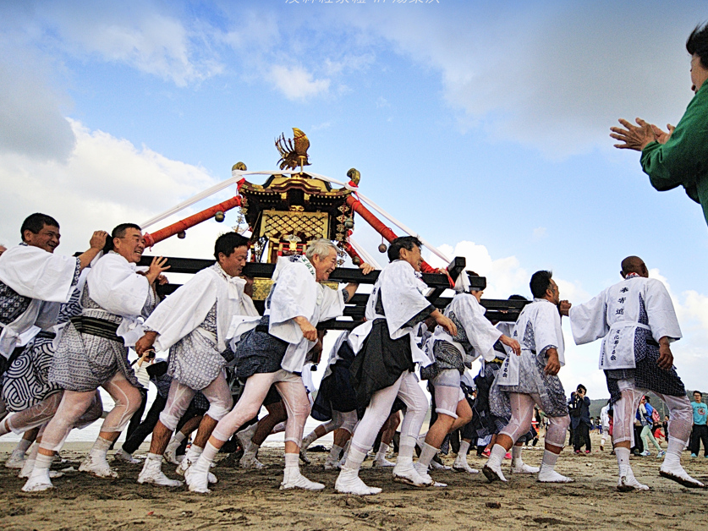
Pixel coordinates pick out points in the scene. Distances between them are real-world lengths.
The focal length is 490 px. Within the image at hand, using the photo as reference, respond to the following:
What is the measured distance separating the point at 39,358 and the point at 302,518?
270cm

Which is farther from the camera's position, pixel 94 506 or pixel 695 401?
pixel 695 401

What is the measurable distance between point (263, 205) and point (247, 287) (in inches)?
193

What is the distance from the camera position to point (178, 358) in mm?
3670

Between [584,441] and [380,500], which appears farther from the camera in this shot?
[584,441]

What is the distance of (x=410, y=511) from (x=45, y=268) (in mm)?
2850

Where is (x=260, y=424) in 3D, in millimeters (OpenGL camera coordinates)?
(-989, -1694, -5238)

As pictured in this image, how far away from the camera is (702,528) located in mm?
2536

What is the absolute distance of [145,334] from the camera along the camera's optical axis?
140 inches

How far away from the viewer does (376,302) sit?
159 inches

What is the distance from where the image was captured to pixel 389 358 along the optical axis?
3.67 metres

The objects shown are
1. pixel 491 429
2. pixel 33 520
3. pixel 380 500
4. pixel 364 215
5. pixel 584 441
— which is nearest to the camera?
pixel 33 520

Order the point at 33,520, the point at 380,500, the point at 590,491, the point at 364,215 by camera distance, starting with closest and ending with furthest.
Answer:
the point at 33,520 → the point at 380,500 → the point at 590,491 → the point at 364,215

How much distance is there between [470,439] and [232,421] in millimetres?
3715

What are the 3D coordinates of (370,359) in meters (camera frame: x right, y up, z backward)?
(0.13, -0.71, -3.72)

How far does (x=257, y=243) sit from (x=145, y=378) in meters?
3.75

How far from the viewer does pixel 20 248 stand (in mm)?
3390

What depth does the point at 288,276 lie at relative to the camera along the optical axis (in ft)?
12.3

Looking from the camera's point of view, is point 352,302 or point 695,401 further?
point 695,401

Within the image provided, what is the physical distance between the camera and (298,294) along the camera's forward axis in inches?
145

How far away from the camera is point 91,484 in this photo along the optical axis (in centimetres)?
356

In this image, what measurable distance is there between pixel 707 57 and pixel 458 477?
4239 mm

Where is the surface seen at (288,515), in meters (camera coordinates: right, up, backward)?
(-0.35, -1.33, -2.62)
